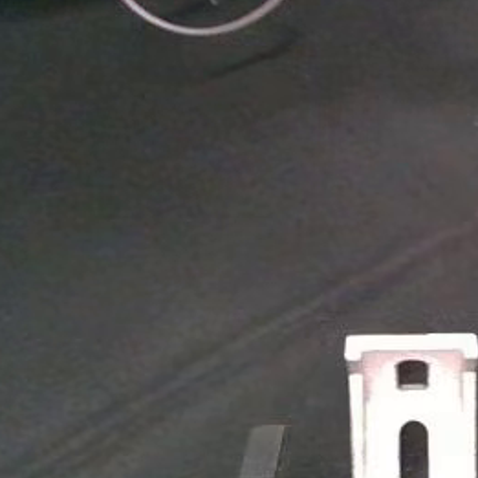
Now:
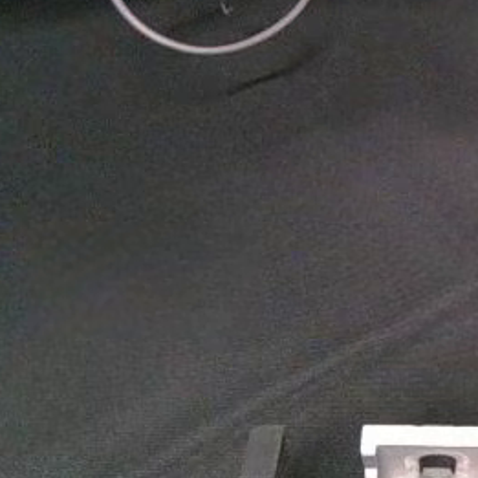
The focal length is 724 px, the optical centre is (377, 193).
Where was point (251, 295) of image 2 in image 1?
[244, 247]
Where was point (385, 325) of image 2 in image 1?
[365, 269]
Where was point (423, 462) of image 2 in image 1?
[400, 368]
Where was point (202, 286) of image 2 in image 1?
[199, 241]
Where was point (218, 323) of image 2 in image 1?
[215, 271]
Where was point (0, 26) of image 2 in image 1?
[2, 18]
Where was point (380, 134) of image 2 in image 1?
[356, 107]
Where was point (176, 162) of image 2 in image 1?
[172, 134]
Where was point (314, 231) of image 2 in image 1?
[299, 191]
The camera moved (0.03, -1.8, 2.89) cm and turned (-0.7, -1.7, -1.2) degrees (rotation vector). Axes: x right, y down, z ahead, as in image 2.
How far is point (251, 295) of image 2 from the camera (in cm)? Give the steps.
In image 1: (244, 247)
Lens distortion: small
With the camera's turn undone = (244, 247) rotated by (0.7, 1.7, 1.2) degrees = (265, 235)
Parallax in y = 235 - 295 = -60 px
Pixels from centre = 235 - 193 = 42 px
Depth = (focal length * move down - pixels from centre * move ahead) / parallax = (724 * (-1.8) - 42 * 2.89) / (-60) = (-1303.2 - 121.38) / (-60) = -1424.58 / (-60) = 23.7 cm
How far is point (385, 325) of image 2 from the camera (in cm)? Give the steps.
In image 1: (365, 269)
Lens distortion: small
With the camera's turn undone = (365, 269) rotated by (0.7, 1.7, 1.2) degrees = (385, 260)
Parallax in y = 260 - 325 = -65 px
Pixels from centre = 260 - 193 = 67 px
Depth = (focal length * move down - pixels from centre * move ahead) / parallax = (724 * (-1.8) - 67 * 2.89) / (-65) = (-1303.2 - 193.63) / (-65) = -1496.83 / (-65) = 23.0 cm
